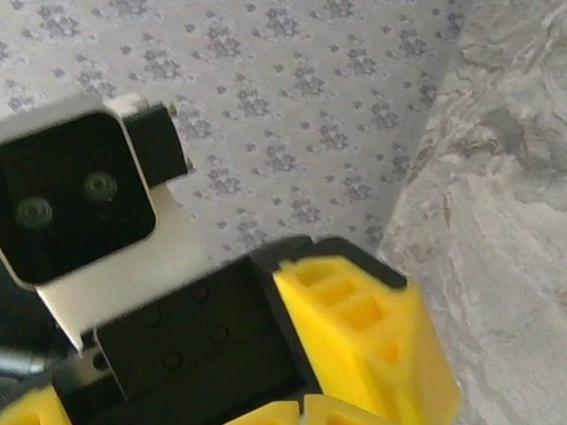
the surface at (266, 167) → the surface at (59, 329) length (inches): 21.8
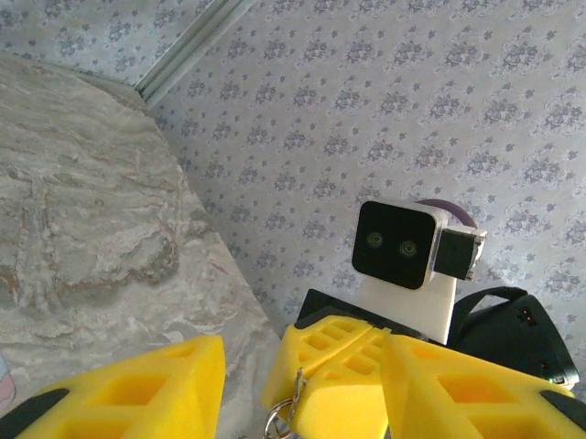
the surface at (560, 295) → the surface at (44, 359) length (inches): 28.9
